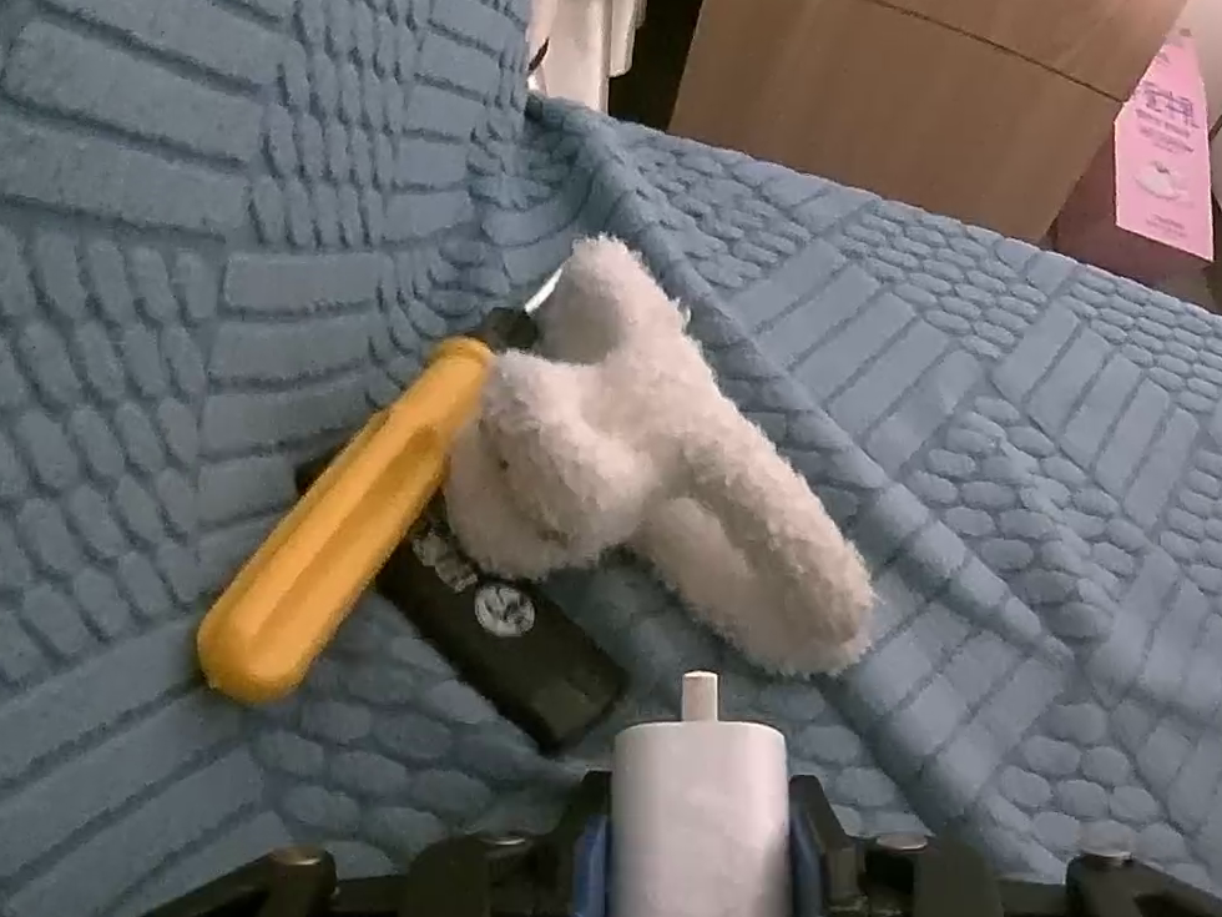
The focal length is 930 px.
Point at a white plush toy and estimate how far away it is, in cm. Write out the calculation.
Location: (656, 484)
Endpoints: (537, 581), (754, 423)
Apparent span = sqrt((754 - 537)**2 + (581 - 423)**2) = 268 px
Physical span ~ 5.3 cm
Distance from the camera = focal length * physical span / apparent span = 930 * 5.3 / 268 = 18.4 cm
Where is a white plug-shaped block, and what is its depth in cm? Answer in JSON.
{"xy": [700, 871], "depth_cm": 11.9}
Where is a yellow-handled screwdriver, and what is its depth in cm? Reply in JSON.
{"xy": [332, 534], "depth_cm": 15.3}
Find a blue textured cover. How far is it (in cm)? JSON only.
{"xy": [1080, 422], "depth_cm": 26.1}
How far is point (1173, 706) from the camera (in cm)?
21.3
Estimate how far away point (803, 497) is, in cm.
17.8
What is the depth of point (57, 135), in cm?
8.7
